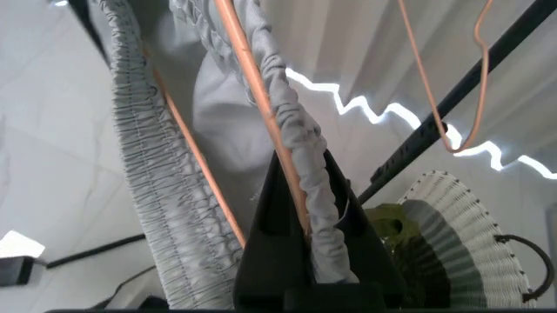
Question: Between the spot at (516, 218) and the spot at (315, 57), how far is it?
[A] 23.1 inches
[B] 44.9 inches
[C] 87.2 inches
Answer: B

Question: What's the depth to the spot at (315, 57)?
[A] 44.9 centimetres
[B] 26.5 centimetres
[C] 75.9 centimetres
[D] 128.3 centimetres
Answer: D

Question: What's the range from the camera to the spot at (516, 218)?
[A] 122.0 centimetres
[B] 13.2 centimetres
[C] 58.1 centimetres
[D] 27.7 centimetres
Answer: A

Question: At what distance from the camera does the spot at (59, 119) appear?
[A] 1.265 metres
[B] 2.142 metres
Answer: A

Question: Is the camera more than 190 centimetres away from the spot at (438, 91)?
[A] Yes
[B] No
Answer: B

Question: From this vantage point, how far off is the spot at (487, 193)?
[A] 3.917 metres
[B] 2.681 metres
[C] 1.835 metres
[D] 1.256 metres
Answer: D

